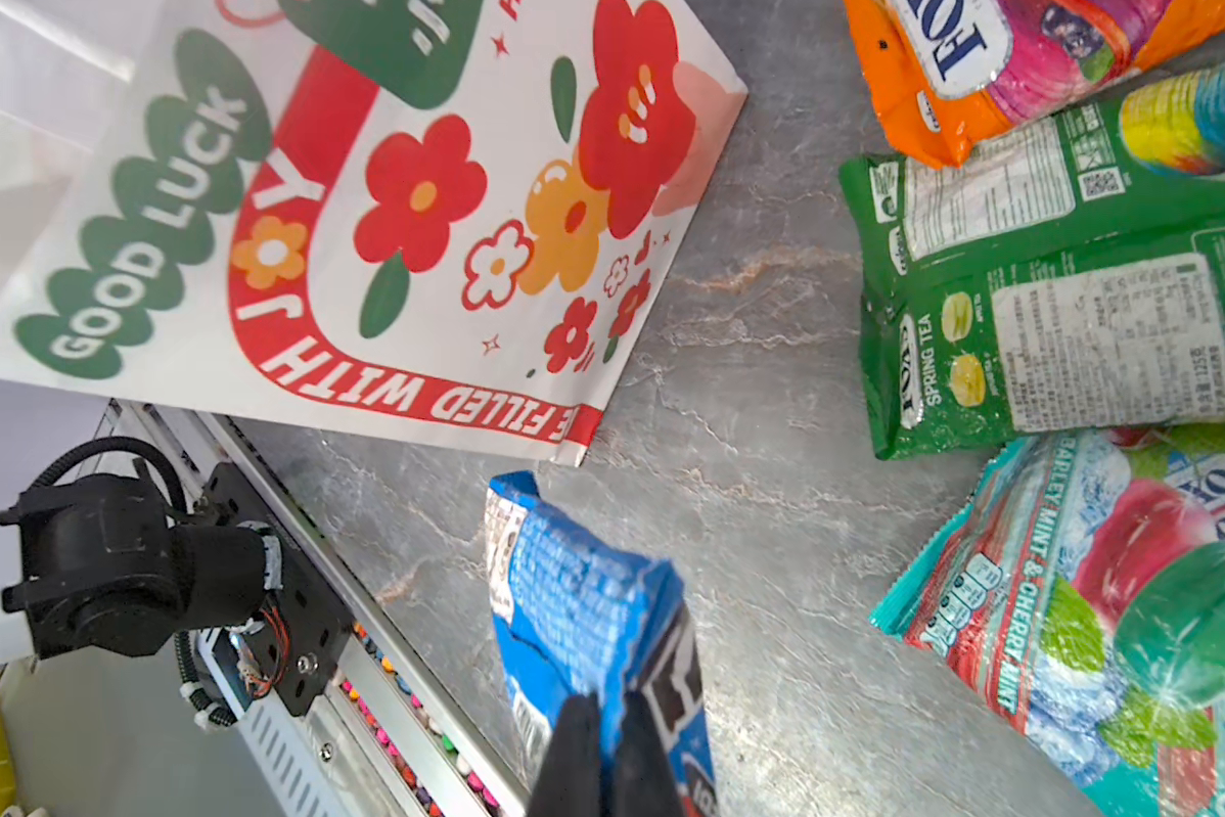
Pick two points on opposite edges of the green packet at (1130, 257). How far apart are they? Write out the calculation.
Actual span ≈ 11.8 cm
Endpoints: (1112, 93), (1149, 423)
Apparent span = sqrt((1149 - 1112)^2 + (423 - 93)^2) = 332 px
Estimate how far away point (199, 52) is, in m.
0.144
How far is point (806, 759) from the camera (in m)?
0.282
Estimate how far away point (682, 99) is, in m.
0.302
